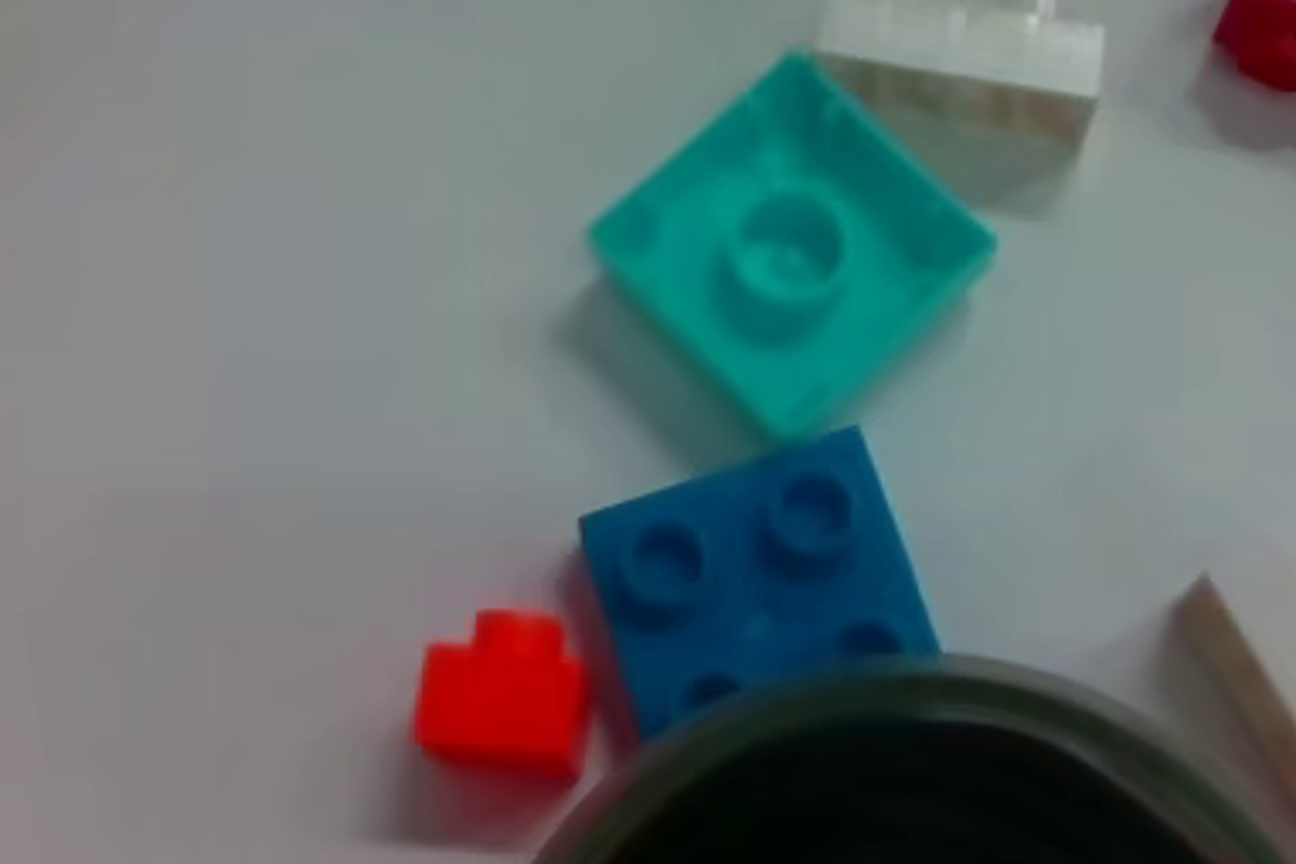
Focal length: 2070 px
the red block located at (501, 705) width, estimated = 16 mm.
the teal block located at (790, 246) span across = 31 mm.
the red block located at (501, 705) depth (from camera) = 200 mm.
